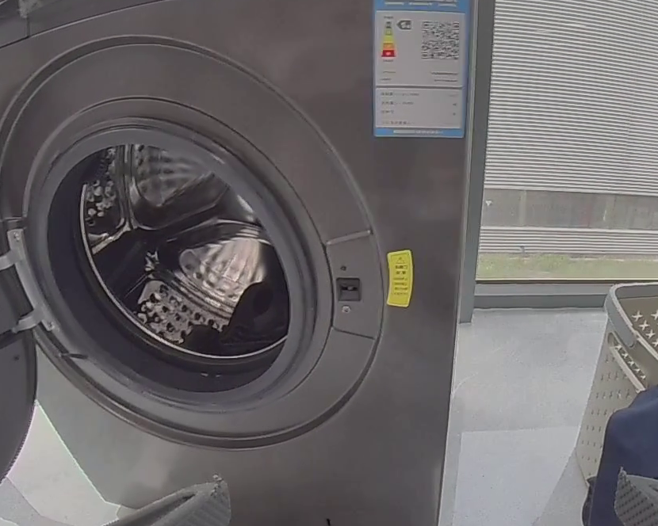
the point at column 158, row 372 vs the point at column 296, row 255 depth delta = 14 cm
the point at column 426, row 33 depth value = 26 cm
the point at column 210, row 122-the point at column 117, row 207 closer to camera = The point at column 210, row 122
the point at column 89, row 281 observed depth = 50 cm
the point at column 296, row 255 distance from the point at column 426, row 33 = 21 cm
depth at the point at column 620, row 191 = 101 cm
Euclidean distance the point at column 117, row 207 to the point at column 89, row 281 = 22 cm
